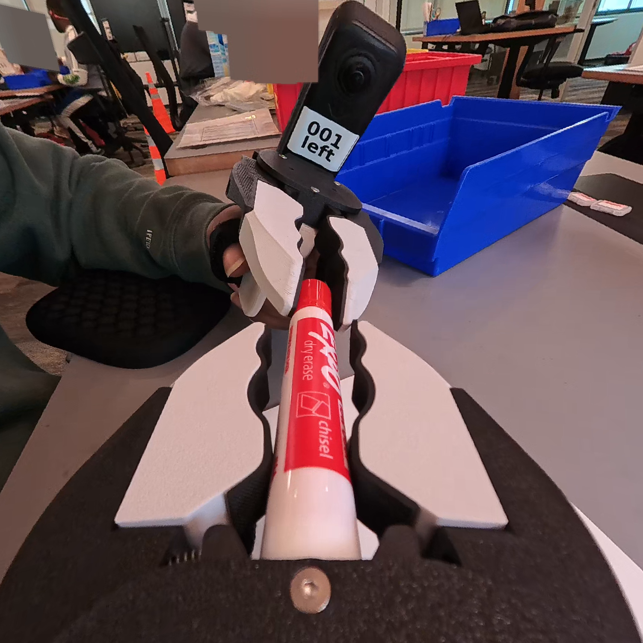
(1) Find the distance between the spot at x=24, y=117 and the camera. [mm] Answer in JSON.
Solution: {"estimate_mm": 3268}
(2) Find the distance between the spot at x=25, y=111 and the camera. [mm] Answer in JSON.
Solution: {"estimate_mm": 3330}
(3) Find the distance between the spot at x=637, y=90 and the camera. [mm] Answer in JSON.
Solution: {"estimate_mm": 1757}
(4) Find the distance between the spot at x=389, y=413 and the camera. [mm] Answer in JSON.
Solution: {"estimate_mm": 84}
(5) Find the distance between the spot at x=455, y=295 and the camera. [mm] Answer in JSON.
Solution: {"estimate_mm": 323}
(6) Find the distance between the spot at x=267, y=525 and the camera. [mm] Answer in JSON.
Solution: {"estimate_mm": 60}
